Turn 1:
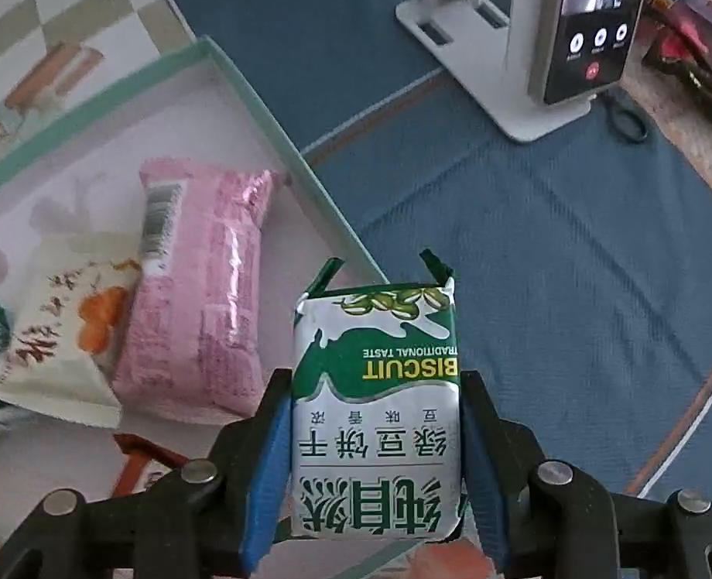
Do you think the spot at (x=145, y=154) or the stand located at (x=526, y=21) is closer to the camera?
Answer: The stand located at (x=526, y=21)
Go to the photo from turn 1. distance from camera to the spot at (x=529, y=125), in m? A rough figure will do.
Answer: 0.22 m
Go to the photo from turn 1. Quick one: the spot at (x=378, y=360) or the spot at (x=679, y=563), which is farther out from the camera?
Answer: The spot at (x=378, y=360)
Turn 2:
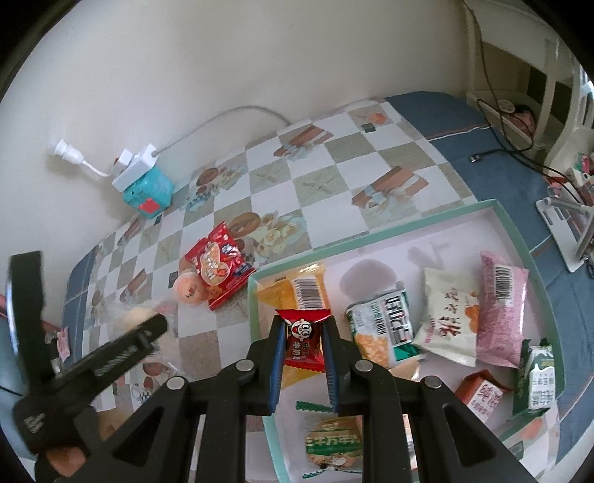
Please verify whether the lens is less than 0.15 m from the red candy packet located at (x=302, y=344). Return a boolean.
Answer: True
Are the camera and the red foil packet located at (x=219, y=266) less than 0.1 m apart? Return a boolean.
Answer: False
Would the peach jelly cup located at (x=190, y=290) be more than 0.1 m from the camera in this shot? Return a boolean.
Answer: True
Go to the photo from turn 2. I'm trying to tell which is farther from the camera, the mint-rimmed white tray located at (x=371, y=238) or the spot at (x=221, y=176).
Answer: The spot at (x=221, y=176)
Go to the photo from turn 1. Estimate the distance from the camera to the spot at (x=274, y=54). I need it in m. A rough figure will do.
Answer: 0.23 m
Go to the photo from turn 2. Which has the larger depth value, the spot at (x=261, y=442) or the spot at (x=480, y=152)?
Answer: The spot at (x=480, y=152)
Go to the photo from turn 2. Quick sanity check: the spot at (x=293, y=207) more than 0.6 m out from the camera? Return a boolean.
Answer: False
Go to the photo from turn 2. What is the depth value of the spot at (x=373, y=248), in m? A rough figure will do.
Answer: 0.22 m
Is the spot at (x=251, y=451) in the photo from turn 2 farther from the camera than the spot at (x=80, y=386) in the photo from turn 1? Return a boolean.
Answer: True
